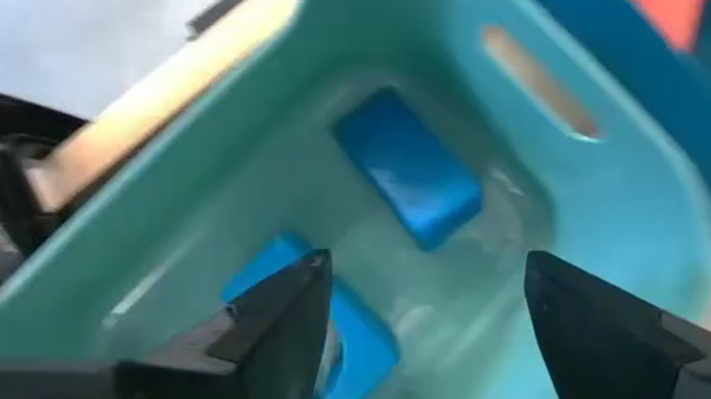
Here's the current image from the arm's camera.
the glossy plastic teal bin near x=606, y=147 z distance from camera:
13.0 cm
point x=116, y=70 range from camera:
106.7 cm
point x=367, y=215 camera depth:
18.7 cm
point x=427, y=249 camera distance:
18.4 cm
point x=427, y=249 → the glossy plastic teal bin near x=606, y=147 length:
7.9 cm
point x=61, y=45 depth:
107.3 cm
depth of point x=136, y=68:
106.5 cm
